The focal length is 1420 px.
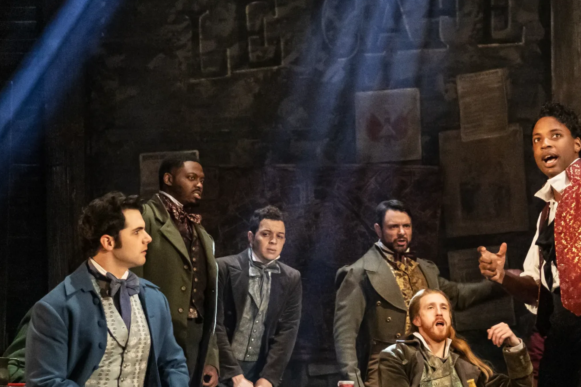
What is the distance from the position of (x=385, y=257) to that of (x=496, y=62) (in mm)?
1430

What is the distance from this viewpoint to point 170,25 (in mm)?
8402

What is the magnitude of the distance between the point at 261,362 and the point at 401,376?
159 cm

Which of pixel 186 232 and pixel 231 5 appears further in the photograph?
pixel 231 5

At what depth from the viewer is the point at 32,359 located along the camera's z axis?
494 centimetres

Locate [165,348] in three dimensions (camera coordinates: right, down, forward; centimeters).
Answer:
(-47, 58, 526)

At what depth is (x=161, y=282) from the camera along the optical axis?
662 centimetres

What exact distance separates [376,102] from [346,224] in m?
0.73

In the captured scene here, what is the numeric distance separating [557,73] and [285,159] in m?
1.61

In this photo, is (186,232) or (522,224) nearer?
(186,232)

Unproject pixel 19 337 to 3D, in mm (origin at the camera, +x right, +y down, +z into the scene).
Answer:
(-1166, 619, 6053)

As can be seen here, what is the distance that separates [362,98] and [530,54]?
0.98 meters

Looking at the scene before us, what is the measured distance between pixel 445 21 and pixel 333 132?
0.91 m

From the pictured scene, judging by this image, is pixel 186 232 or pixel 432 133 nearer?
pixel 186 232

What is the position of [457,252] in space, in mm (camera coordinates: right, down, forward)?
(955, 340, 8165)

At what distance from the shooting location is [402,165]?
8.19 metres

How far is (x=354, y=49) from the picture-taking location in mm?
8308

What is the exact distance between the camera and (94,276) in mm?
5199

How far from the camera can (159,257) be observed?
21.8 feet

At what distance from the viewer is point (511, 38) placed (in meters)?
8.19

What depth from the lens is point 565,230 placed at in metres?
5.02
